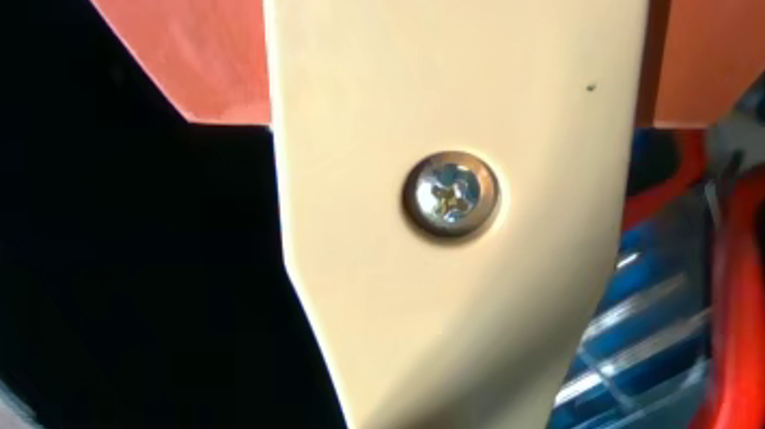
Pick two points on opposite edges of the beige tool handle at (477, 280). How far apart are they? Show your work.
Physical size ≈ 3.2 cm
Endpoints: (291, 280), (606, 280)
Size in the image = 606 − 291 = 315 px
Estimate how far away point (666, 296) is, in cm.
16.2
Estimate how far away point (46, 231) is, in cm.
13.5
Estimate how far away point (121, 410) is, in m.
0.129
